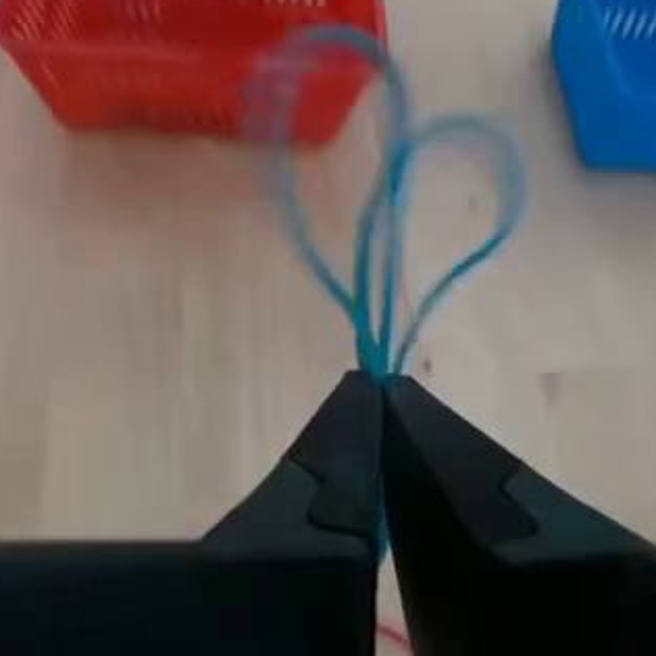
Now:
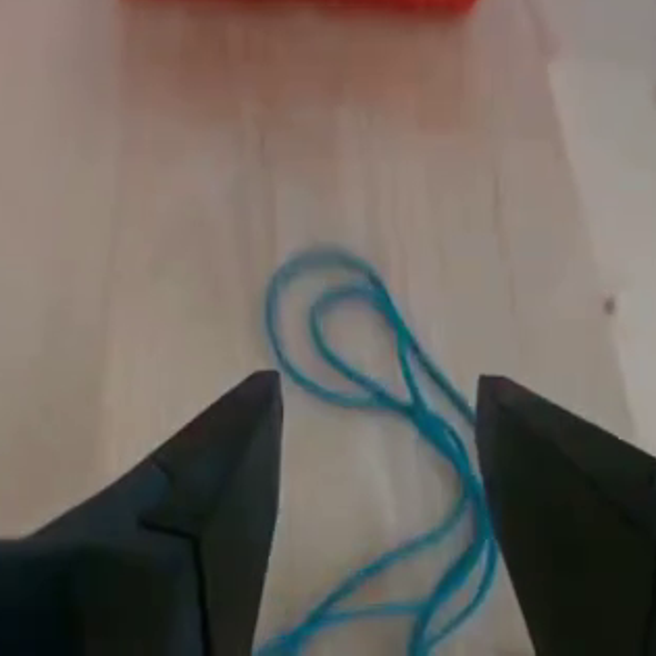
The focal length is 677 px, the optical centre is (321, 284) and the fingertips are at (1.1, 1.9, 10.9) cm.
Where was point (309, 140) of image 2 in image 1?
[208, 243]
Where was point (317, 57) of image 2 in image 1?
[214, 178]
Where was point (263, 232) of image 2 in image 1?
[172, 314]
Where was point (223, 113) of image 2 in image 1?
[143, 223]
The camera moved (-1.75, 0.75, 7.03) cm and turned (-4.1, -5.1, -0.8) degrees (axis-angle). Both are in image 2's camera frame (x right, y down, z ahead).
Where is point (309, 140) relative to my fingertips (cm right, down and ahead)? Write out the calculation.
Same point in image 1: (208, 243)
Lens distortion: small
With the camera's turn undone = (208, 243) rotated by (4.1, 5.1, 0.8) degrees = (270, 194)
Shift in y = 194 - 140 = 54 px
Pixels from centre = 194 - 284 = -90 px
Depth = (focal length × move down - pixels from centre × move ahead) / shift = (677 × 0.75 - (-90) × 7.03) / 54 = (507.75 - (-632.7)) / 54 = 1140.45 / 54 = 21.1 cm
Right of the camera = (x - centre x) × depth / focal length = (309 - 321) × 21.1 / 677 = -0.4 cm
Down from the camera = (y - centre y) × depth / focal length = (140 - 284) × 21.1 / 677 = -4.5 cm
From the fingertips = (right, down, depth) - fingertips = (-0.4, -4.5, 21.1) - (1.1, 1.9, 10.9) = (-1.5, -6.4, 10.2) cm
Between the fingers? no
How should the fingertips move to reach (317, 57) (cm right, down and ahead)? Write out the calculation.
Same point in image 1: (214, 178)
Lens distortion: small
With the camera's turn undone = (214, 178) rotated by (4.1, 5.1, 0.8) degrees = (276, 128)
Shift in y = 128 - 57 = 71 px
Pixels from centre = 128 - 284 = -156 px
Depth = (focal length × move down - pixels from centre × move ahead) / shift = (677 × 0.75 - (-156) × 7.03) / 71 = (507.75 - (-1096.68)) / 71 = 1604.43 / 71 = 22.6 cm
Right of the camera = (x - centre x) × depth / focal length = (317 - 321) × 22.6 / 677 = -0.1 cm
Down from the camera = (y - centre y) × depth / focal length = (57 - 284) × 22.6 / 677 = -7.6 cm
From the fingertips = (right, down, depth) - fingertips = (-0.1, -7.6, 22.6) - (1.1, 1.9, 10.9) = (-1.2, -9.5, 11.7) cm
Between the fingers? no
